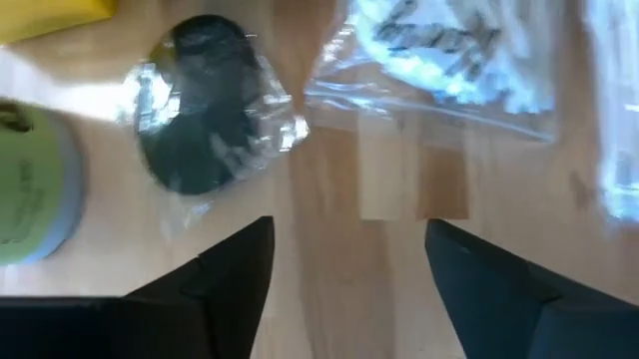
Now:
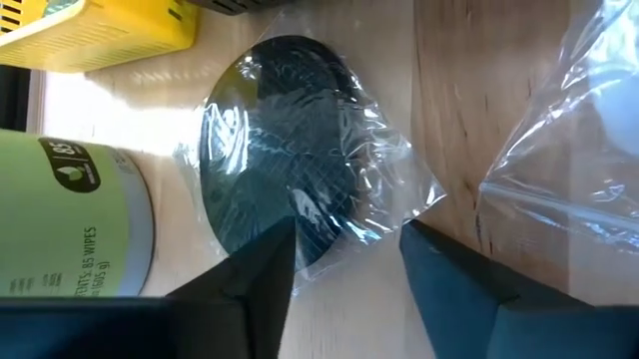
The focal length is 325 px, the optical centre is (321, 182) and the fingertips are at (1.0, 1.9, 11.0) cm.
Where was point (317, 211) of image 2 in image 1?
[224, 148]
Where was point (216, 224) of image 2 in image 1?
[152, 159]
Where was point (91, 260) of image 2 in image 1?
[27, 187]
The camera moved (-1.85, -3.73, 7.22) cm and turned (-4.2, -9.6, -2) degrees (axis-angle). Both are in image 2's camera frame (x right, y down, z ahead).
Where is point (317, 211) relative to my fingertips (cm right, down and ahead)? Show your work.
Match in image 1: (224, 148)
Lens distortion: small
Corrected for the turn = (224, 148) rotated by (4.2, 9.6, 2) degrees = (282, 123)
Parallax in y = 123 - 211 = -88 px
Pixels from centre = 123 - 182 = -59 px
Depth = (focal length * move down - pixels from centre * move ahead) / parallax = (325 * (-3.73) - (-59) * 7.22) / (-88) = (-1212.25 - (-425.98)) / (-88) = -786.27 / (-88) = 8.9 cm
Right of the camera = (x - centre x) * depth / focal length = (317 - 321) * 8.9 / 325 = -0.1 cm
Down from the camera = (y - centre y) * depth / focal length = (211 - 182) * 8.9 / 325 = 0.8 cm
Offset = (right, down, depth) - fingertips = (-0.1, 0.8, 8.9) - (1.0, 1.9, 11.0) = (-1.1, -1.1, -2.1) cm
Between the fingers? maybe
